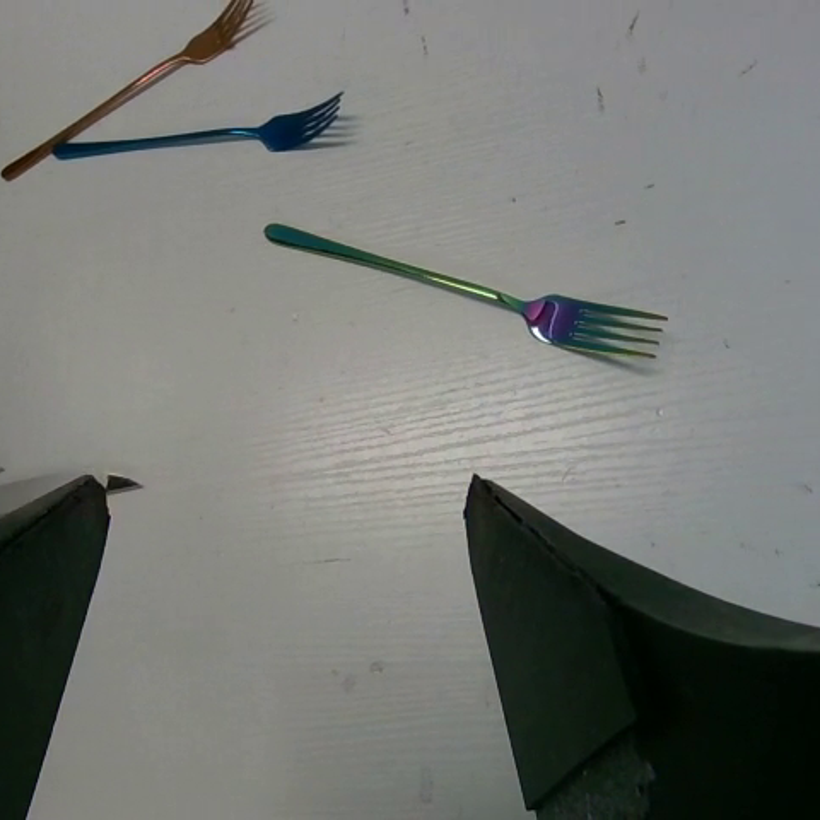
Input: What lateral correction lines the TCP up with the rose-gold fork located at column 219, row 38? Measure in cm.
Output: left by 5.6 cm
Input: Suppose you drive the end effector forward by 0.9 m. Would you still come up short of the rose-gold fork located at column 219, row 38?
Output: nope
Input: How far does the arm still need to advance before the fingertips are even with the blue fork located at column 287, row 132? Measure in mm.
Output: around 294 mm
